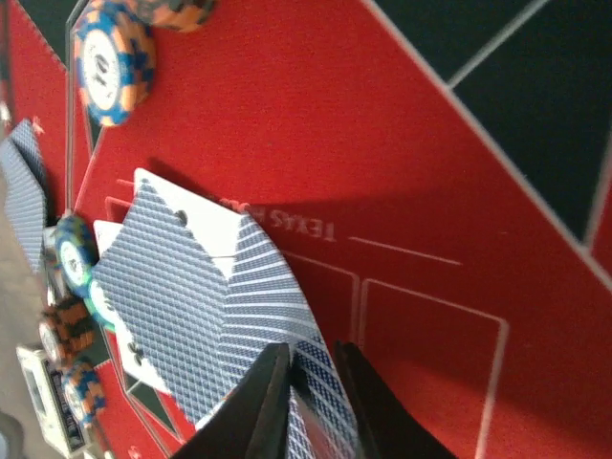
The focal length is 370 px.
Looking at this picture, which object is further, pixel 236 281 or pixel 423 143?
pixel 236 281

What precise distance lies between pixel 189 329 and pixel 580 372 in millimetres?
128

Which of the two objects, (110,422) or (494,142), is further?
(110,422)

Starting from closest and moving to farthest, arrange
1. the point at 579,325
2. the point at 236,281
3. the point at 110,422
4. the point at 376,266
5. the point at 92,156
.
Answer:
the point at 579,325
the point at 376,266
the point at 236,281
the point at 92,156
the point at 110,422

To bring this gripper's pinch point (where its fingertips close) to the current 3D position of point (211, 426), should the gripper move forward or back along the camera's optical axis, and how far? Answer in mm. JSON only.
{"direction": "back", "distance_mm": 39}

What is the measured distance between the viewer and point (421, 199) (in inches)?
3.40

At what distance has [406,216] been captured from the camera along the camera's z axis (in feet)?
0.294

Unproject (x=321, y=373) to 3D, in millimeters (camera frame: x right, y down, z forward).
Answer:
(5, 37, 96)

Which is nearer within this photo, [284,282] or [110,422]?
[284,282]

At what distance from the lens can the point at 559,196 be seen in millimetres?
70

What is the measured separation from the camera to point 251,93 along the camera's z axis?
112mm

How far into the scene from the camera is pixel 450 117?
0.079m

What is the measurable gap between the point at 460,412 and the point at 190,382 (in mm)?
105

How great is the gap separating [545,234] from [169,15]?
115 millimetres

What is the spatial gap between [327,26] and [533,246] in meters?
0.069

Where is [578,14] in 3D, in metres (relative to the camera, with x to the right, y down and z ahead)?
(0.046, -0.036, 0.063)

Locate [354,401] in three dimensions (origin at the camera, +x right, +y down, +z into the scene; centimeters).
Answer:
(1.0, 3.3, 7.2)

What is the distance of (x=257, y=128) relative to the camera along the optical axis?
0.114 meters

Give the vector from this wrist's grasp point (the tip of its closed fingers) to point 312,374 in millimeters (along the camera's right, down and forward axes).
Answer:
(1, 4, 3)

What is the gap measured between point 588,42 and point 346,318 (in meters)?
0.082

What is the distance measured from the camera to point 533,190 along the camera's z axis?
0.236ft

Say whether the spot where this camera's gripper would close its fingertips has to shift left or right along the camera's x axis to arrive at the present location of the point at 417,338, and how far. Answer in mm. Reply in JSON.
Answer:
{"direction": "right", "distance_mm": 27}

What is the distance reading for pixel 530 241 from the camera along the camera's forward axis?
0.243 feet

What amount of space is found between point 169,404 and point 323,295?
134 mm

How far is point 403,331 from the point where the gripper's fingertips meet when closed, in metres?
0.026

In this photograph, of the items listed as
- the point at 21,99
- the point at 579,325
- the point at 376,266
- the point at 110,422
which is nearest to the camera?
the point at 579,325

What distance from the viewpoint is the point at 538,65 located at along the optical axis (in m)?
0.067
